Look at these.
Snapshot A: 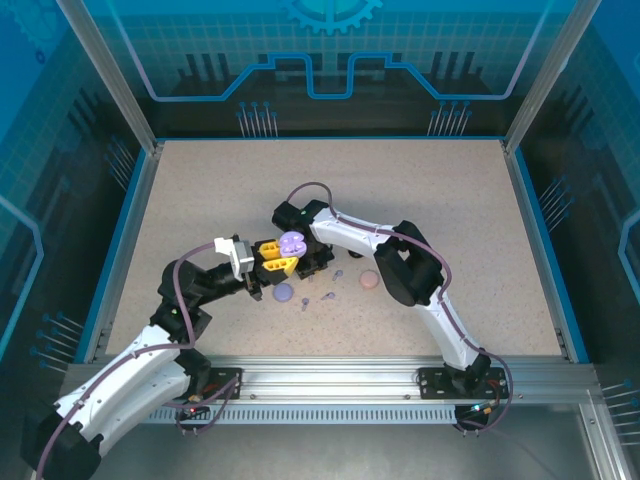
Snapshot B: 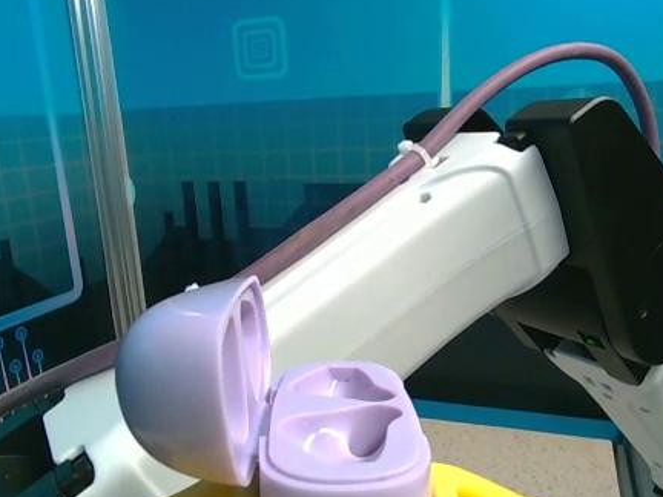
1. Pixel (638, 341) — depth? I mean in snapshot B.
The depth is 0.228 meters.
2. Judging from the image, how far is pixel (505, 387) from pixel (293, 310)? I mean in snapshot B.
It comes to 0.670 meters.
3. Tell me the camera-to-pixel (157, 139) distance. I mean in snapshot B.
Maybe 0.885 meters.
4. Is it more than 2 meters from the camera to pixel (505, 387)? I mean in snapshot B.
No
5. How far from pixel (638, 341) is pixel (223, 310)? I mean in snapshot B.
Somewhere around 0.208 meters.
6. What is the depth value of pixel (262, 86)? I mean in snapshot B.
Its depth is about 0.812 meters.
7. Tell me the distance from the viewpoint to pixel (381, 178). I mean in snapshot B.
Its depth is about 0.218 meters.
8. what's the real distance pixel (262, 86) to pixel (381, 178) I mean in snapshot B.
~0.633 meters
